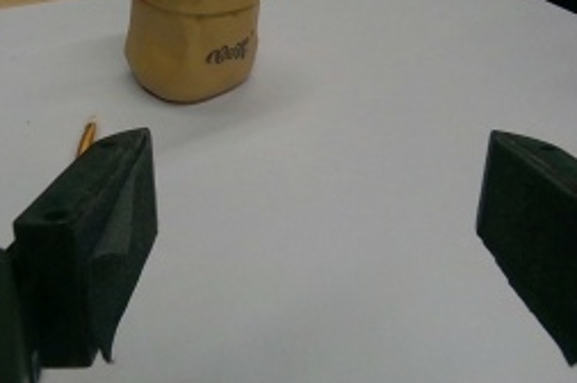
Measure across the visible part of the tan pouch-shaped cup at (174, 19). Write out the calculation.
Real size: about 7.5 cm
Endpoints: (131, 15), (256, 27)
Apparent size = sqrt((256 - 131)^2 + (27 - 15)^2) = 126 px
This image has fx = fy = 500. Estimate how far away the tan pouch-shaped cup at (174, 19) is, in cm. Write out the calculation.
Distance from the camera = focal length * real size / apparent size = 500 * 7.5 / 126 = 29.8 cm
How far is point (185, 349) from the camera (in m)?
0.18
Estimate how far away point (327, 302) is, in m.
0.21
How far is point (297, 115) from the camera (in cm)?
31.9
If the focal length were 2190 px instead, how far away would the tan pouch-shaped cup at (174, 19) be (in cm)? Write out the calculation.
Distance from the camera = focal length * real size / apparent size = 2190 * 7.5 / 126 = 130.4 cm
